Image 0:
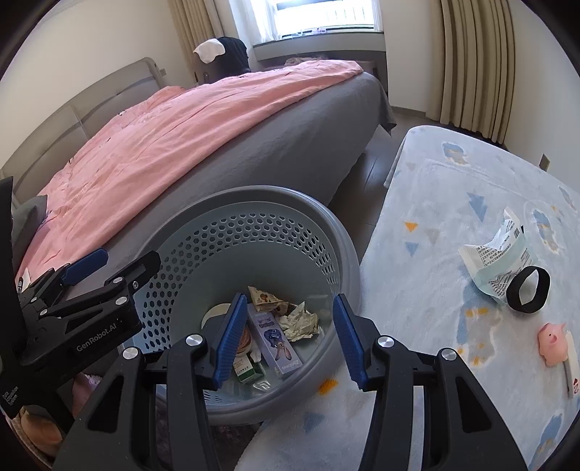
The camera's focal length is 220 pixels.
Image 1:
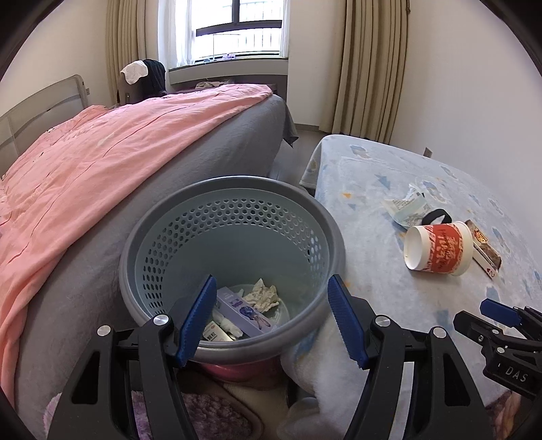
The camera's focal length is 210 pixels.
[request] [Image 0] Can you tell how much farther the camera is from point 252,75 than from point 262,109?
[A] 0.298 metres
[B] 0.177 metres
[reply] A
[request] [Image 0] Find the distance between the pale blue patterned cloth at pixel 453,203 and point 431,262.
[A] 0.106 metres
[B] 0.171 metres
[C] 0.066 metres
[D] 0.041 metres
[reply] A
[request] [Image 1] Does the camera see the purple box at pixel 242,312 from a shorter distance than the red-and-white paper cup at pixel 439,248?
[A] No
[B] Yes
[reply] A
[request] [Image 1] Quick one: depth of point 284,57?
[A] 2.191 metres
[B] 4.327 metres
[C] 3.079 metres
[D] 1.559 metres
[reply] D
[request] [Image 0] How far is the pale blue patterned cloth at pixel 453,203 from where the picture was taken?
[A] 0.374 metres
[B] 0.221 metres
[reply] B
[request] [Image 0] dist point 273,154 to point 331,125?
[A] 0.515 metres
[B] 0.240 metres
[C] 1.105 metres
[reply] B
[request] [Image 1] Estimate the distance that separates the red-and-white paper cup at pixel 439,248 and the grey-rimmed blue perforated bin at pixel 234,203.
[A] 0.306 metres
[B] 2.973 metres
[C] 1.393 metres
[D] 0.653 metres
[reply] A
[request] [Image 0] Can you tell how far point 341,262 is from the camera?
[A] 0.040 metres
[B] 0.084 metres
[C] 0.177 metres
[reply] C
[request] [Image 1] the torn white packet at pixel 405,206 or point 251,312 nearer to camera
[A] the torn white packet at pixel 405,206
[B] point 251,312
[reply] A
